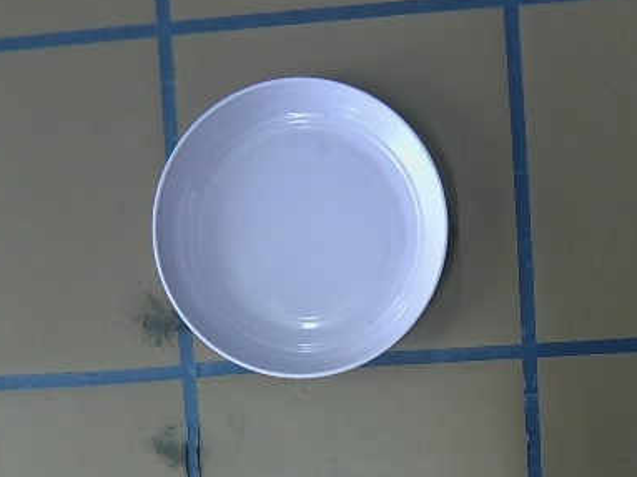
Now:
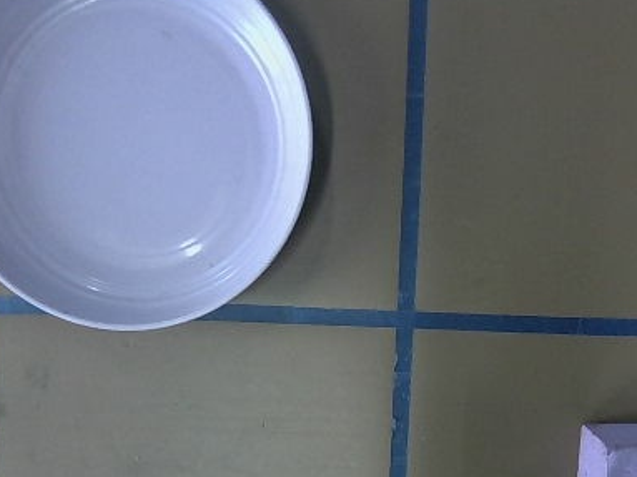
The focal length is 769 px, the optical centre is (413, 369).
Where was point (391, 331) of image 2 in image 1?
[518, 361]
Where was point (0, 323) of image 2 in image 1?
[204, 384]
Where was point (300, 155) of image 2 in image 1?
[437, 227]
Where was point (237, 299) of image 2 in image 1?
[393, 347]
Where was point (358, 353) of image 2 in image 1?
[493, 381]
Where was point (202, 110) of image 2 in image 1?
[354, 201]
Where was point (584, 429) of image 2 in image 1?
out of view
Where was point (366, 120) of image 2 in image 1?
[484, 195]
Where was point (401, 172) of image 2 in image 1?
[515, 232]
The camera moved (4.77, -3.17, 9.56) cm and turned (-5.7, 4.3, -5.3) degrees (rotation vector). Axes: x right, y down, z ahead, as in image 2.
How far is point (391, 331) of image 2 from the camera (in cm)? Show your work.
Match in image 1: (518, 361)
Lens distortion: small
Without the rotation = (518, 361) rotated by (5.7, -4.3, 5.3) degrees = (464, 292)
Disparity in x = 464 - 391 = 73 px
Pixels from centre = 464 - 413 = 51 px
Depth = (focal length * move right - pixels from centre * move ahead) / disparity = (769 * 4.77 - 51 * 9.56) / 73 = (3668.13 - 487.56) / 73 = 3180.57 / 73 = 43.6 cm
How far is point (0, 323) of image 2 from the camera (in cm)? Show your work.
Match in image 1: (204, 384)
Lens distortion: small
Without the rotation = (204, 384) rotated by (5.7, -4.3, 5.3) degrees = (143, 284)
Disparity in x = 143 - 0 = 143 px
Pixels from centre = 143 - 413 = -270 px
Depth = (focal length * move right - pixels from centre * move ahead) / disparity = (769 * 4.77 - (-270) * 9.56) / 143 = (3668.13 - (-2581.2)) / 143 = 6249.33 / 143 = 43.7 cm
